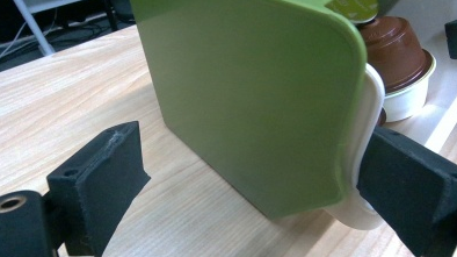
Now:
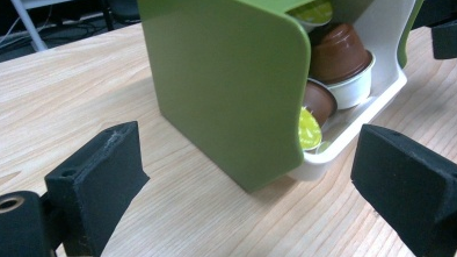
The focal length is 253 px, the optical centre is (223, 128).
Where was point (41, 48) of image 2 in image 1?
[48, 52]
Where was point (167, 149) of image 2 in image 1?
[174, 167]
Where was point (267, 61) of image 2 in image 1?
[297, 72]
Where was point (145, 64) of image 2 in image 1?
[146, 68]
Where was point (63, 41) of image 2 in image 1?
[69, 43]
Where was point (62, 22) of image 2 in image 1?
[67, 24]
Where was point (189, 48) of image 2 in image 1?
[193, 54]
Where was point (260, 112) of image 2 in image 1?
[286, 134]
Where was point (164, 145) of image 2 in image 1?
[170, 163]
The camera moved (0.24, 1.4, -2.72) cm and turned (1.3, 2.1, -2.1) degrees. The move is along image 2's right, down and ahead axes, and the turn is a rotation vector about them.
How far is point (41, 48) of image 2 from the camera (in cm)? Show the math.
Match in image 1: (48, 52)
Lens distortion: small
Without the rotation = (48, 52) rotated by (-1.3, -2.1, 2.1) degrees = (38, 50)
Disparity in x = 38 - 41 = -3 px, too small to triangulate
Depth by eye: about 148.3 cm
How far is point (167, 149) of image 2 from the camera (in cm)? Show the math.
Match in image 1: (174, 167)
Lens distortion: small
Without the rotation = (174, 167) rotated by (-1.3, -2.1, 2.1) degrees = (163, 171)
Disparity in y = 171 - 149 = 22 px
Pixels from centre = 171 - 128 = 43 px
Depth = (focal length * move down - pixels from centre * move ahead) / disparity = (253 * 1.4 - 43 * (-2.72)) / 22 = (354.2 - (-116.96)) / 22 = 471.16 / 22 = 21.4 cm
